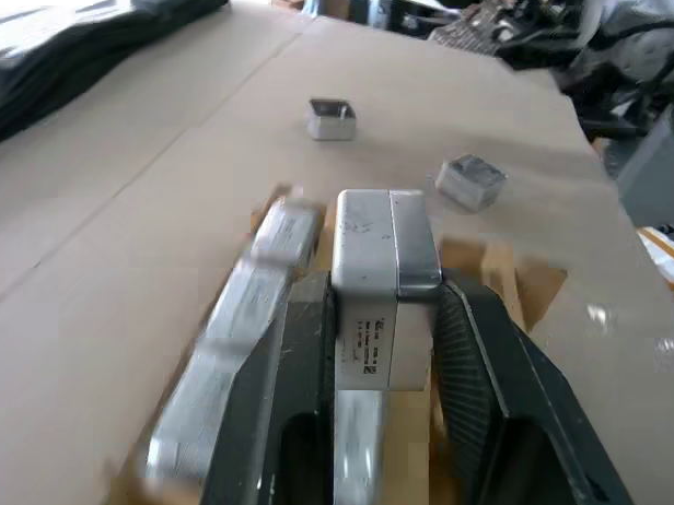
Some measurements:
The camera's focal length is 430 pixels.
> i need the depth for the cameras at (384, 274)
Estimated at 8.9 centimeters.
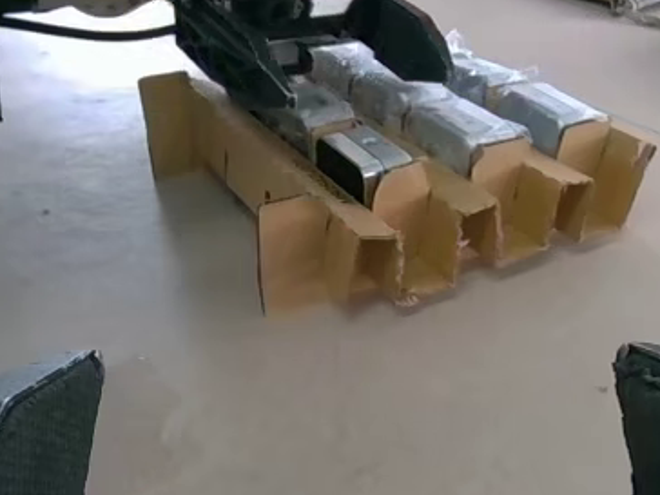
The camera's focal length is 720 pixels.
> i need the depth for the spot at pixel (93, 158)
Estimated at 39.9 centimeters.
